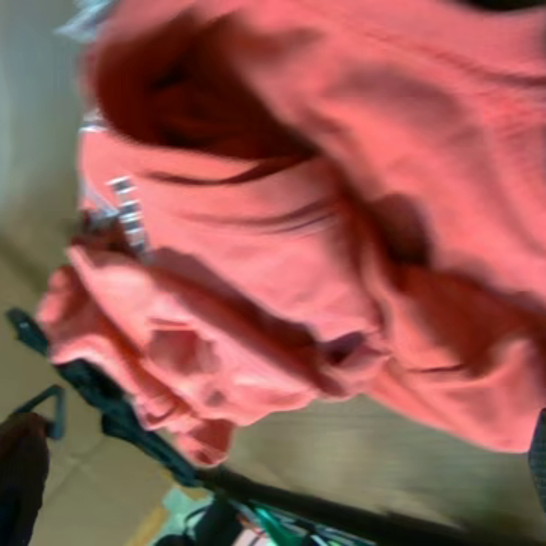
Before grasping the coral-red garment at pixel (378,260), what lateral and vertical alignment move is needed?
Right: 1.1 inches and up: 0.5 inches.
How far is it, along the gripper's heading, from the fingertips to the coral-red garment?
2.5 inches.
